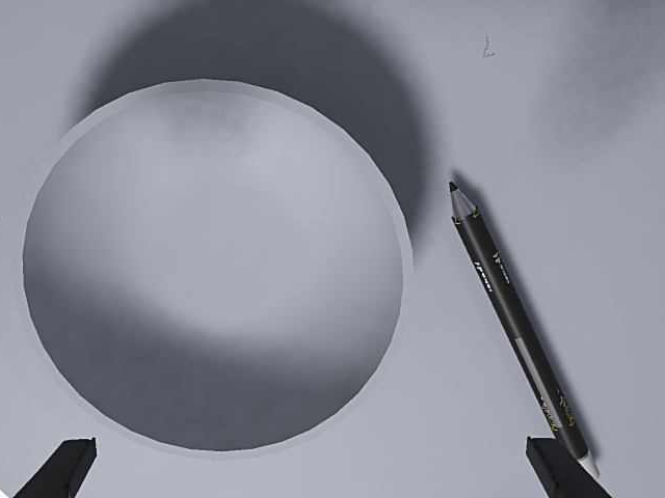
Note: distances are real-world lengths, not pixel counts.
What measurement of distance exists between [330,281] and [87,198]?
0.254 ft

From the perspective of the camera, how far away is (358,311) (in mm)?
221

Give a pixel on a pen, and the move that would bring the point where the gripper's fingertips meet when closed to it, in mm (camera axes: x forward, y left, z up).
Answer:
(519, 327), offset (70, -64, 19)

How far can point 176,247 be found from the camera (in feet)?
0.74

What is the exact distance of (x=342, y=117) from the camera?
0.22 meters

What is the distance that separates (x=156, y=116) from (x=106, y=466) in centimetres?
12.9

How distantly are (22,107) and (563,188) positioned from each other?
6.60 inches

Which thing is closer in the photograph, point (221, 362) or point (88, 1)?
point (88, 1)

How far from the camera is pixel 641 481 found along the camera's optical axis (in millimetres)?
258

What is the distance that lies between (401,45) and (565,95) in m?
0.05

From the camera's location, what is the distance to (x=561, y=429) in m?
0.24

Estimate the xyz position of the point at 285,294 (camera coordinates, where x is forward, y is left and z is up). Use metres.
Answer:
(0.231, 0.015, -0.014)

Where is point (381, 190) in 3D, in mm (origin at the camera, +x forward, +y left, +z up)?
(193, -13, 16)

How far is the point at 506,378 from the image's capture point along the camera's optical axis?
0.806 feet

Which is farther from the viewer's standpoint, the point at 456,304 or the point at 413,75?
the point at 456,304

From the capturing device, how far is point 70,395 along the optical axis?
20.8 centimetres

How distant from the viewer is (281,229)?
22.5cm
